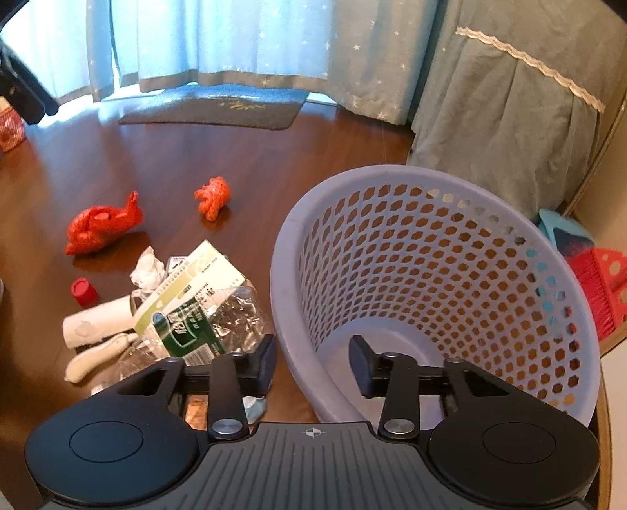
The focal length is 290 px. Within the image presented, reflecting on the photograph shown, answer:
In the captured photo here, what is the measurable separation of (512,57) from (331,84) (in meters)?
0.533

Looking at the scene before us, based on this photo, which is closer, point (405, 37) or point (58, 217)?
point (58, 217)

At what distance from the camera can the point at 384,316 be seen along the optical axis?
33.3 cm

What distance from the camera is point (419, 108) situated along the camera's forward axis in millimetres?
660

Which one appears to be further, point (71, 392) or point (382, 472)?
point (71, 392)

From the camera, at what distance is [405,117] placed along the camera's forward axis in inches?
28.02

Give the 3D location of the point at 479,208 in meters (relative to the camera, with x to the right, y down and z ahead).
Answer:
(0.144, -0.056, 0.222)

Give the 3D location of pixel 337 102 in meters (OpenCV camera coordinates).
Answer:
(0.085, -0.491, 0.766)

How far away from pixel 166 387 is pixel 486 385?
0.085 metres

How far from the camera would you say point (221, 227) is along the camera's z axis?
1.464ft

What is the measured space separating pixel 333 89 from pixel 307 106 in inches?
3.63

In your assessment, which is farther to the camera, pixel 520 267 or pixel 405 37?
pixel 405 37

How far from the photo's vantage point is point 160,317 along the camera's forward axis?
0.980ft

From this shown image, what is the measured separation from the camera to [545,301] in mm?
183

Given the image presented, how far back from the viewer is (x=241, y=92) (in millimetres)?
832

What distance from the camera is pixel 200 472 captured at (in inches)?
1.63

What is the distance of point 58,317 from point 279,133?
593 millimetres

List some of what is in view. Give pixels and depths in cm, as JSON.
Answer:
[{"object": "lilac perforated plastic waste basket", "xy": [431, 274], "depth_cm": 27.8}]
